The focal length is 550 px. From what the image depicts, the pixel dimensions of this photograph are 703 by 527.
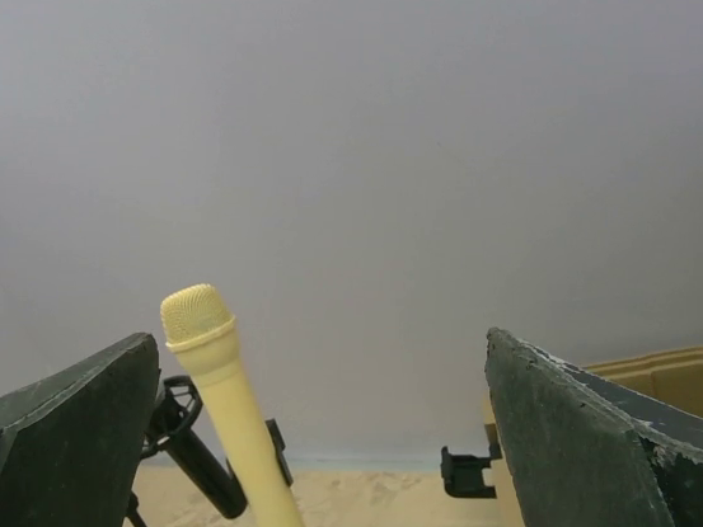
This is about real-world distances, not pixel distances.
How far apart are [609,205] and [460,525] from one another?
0.411 m

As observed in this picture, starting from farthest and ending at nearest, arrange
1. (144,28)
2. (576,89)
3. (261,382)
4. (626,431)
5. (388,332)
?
(261,382) > (388,332) > (144,28) > (576,89) > (626,431)

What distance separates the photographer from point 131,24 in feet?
1.977

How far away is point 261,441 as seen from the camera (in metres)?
0.377

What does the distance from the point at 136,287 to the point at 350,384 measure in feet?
1.116

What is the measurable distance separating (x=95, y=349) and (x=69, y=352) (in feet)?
0.209

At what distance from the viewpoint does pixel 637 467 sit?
78 millimetres

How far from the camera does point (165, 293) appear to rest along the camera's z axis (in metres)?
0.779

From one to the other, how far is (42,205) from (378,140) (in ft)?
1.656

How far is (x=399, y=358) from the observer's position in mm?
719

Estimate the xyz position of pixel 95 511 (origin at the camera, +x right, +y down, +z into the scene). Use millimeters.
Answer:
(-49, 47, 101)

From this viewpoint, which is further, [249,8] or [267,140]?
[267,140]

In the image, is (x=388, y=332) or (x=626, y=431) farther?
(x=388, y=332)

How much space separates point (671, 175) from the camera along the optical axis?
528 millimetres

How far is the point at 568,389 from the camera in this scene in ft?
0.327

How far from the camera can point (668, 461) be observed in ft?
0.236

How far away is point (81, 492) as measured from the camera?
0.095 m

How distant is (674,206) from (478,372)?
28.9cm

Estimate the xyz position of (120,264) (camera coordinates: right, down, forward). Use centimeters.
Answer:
(-33.4, 0.2, 77.7)

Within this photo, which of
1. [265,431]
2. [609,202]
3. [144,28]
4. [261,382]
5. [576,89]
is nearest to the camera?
[265,431]

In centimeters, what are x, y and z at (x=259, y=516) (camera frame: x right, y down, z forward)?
(-6.5, 17.8, 38.1)

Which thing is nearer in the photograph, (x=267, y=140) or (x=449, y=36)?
(x=449, y=36)

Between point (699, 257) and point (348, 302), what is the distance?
37.8cm
